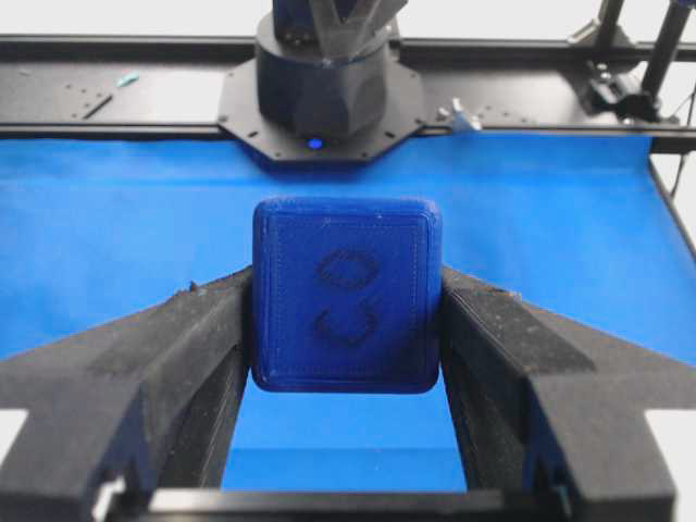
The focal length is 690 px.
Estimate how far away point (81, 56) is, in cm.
79.2
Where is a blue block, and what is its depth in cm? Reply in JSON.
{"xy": [346, 269], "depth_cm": 14.0}
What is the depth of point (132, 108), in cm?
72.2
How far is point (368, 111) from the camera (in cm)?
64.9
